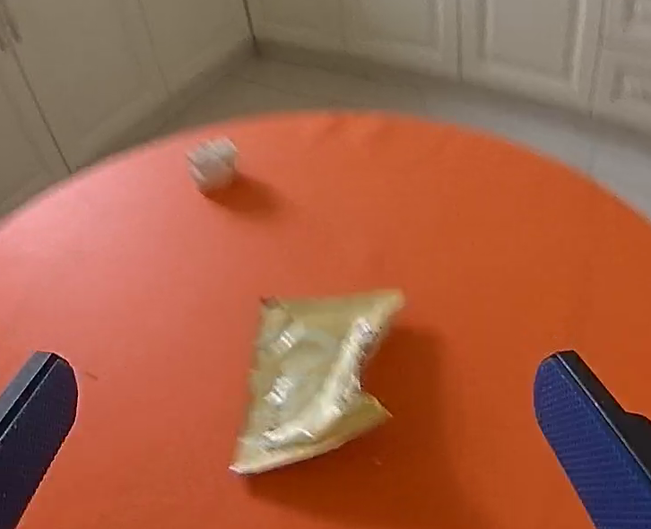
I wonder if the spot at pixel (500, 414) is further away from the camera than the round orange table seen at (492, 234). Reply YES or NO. NO
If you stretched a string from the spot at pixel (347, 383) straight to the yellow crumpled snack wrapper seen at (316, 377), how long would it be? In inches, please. about 1.0 in
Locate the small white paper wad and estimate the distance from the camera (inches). (212, 165), 13.8 in
